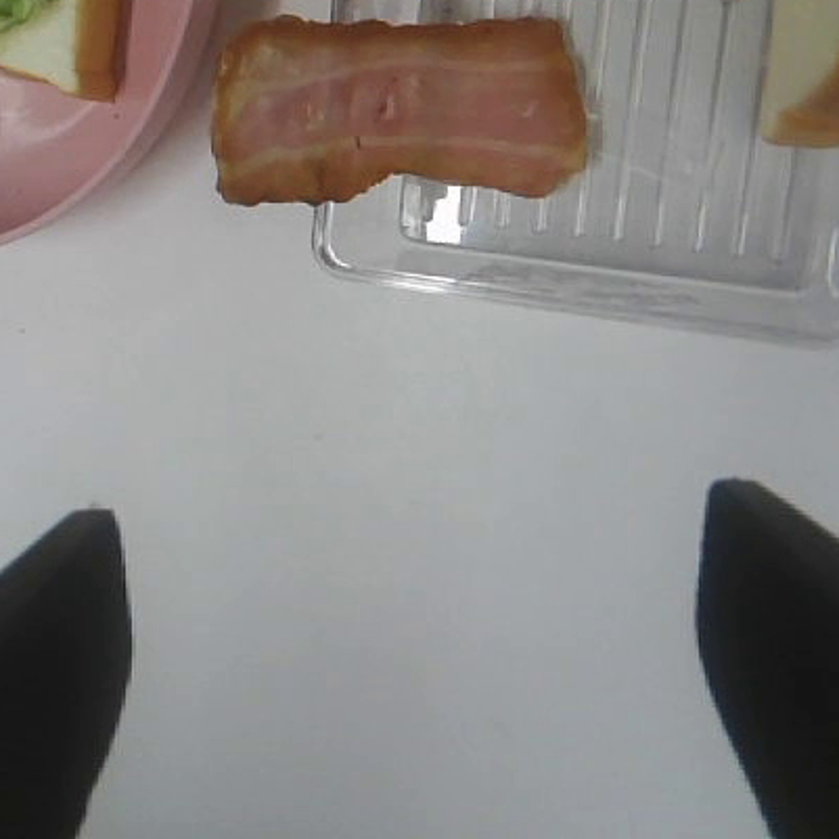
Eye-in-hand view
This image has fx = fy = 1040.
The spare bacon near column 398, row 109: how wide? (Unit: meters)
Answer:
~0.041 m
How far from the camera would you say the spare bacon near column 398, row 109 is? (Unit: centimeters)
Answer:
~28.8 cm
